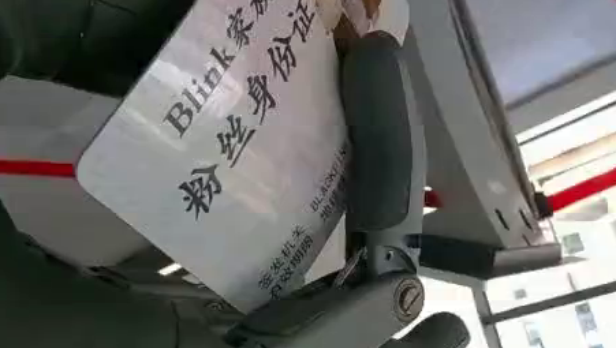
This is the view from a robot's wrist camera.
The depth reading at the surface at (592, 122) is 3.39 m.
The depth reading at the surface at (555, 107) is 3.29 m.
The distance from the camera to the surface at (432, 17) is 1.28 m.
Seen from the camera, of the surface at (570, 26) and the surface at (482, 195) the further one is the surface at (570, 26).
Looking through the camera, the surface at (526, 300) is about 3.45 m away.
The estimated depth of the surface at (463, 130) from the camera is 1.18 m.
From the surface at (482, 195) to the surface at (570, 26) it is 1.83 m.
